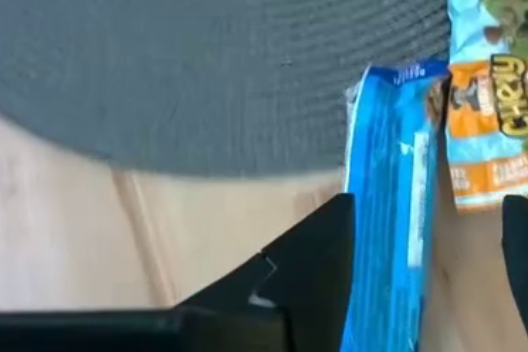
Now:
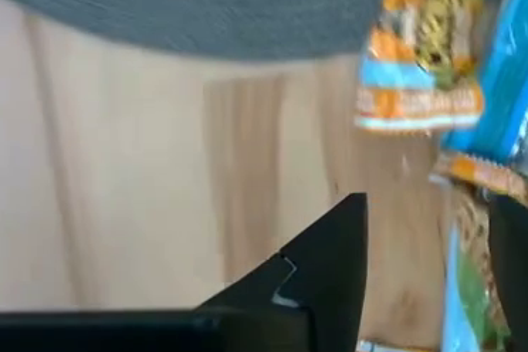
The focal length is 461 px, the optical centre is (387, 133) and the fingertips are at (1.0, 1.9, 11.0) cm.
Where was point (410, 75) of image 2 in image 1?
[497, 145]
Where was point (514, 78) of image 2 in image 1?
out of view
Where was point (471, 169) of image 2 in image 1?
out of view
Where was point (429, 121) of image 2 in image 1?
out of view
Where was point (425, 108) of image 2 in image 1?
[521, 173]
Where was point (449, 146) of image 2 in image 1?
out of view
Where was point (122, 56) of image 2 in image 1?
[207, 189]
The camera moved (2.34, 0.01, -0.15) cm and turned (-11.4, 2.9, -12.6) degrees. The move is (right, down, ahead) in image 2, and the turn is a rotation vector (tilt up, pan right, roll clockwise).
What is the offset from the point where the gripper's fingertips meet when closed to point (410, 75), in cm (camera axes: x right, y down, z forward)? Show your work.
Match in image 1: (497, 145)
Lens distortion: small
With the camera's turn undone = (497, 145) rotated by (11.4, -2.9, 12.6) degrees = (478, 75)
Disparity in x = 478 - 410 = 68 px
Pixels from centre = 478 - 387 = 91 px
Depth = (focal length × move right - pixels from centre × move ahead) / disparity = (461 × 2.34 - 91 × (-0.15)) / 68 = (1078.74 - (-13.65)) / 68 = 1092.39 / 68 = 16.1 cm
Right of the camera = (x - centre x) × depth / focal length = (410 - 387) × 16.1 / 461 = 0.8 cm
Down from the camera = (y - centre y) × depth / focal length = (75 - 133) × 16.1 / 461 = -2.0 cm
From the fingertips = (right, down, depth) - fingertips = (0.8, -2.0, 16.1) - (1.0, 1.9, 11.0) = (-0.2, -3.9, 5.1) cm
Between the fingers? no
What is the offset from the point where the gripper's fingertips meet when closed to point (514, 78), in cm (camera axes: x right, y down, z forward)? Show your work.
Match in image 1: out of view, so can't triangulate
Depth by eye ≈ 16.7 cm
Right of the camera = (x - centre x) × depth / focal length = (514 - 387) × 16.7 / 461 = 4.6 cm
Down from the camera = (y - centre y) × depth / focal length = (78 - 133) × 16.7 / 461 = -2.0 cm
From the fingertips = (right, down, depth) - fingertips = (4.6, -2.0, 16.7) - (1.0, 1.9, 11.0) = (3.6, -3.9, 5.7) cm
Between the fingers? no
